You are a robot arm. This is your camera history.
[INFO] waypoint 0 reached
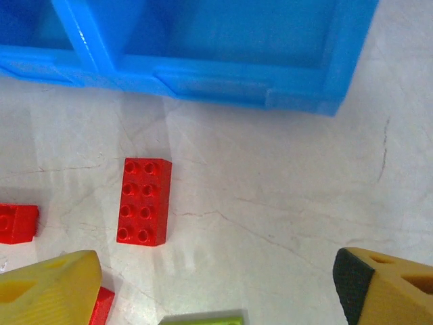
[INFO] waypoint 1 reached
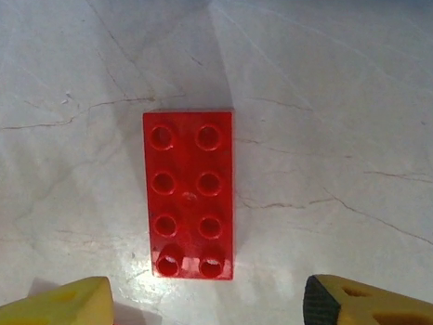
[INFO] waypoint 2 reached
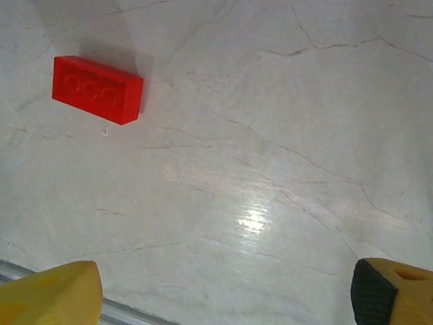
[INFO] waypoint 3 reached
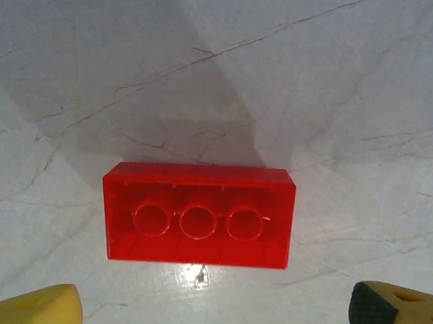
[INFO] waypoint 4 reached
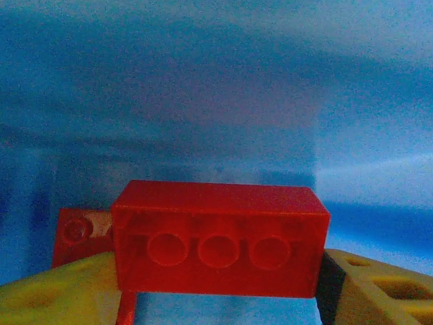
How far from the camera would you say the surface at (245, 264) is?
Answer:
Around 3.4 inches.
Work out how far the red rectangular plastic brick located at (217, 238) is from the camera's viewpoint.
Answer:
Around 3.4 inches.
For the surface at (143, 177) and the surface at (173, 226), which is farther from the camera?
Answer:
The surface at (143, 177).
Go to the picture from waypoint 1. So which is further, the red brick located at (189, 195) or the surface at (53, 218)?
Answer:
The surface at (53, 218).
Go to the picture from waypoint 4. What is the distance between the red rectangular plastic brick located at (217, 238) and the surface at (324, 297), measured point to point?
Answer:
Around 1.5 inches.
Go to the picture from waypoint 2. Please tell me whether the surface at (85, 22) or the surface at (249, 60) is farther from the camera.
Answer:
The surface at (85, 22).
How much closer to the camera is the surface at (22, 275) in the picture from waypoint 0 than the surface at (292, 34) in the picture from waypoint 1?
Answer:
2.5 inches.
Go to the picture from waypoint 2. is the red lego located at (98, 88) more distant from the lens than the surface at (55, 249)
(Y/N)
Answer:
N.
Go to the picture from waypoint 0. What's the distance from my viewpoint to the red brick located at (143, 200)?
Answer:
Around 7.7 inches.
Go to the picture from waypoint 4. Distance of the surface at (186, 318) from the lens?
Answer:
Around 4.9 inches.
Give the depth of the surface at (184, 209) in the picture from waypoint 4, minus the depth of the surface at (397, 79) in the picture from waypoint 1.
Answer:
-2.0 inches.
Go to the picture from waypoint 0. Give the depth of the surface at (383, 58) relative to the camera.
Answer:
Around 7.4 inches.
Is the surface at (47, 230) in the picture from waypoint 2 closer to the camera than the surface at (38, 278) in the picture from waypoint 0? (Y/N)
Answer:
N.
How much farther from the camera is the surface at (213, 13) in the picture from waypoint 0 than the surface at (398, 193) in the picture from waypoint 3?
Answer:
3.5 inches.
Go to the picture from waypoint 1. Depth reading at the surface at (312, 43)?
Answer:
Around 5.3 inches.
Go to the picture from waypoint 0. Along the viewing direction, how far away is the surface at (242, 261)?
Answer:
Around 7.5 inches.
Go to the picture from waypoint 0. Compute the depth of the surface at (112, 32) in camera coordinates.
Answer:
Around 6.5 inches.
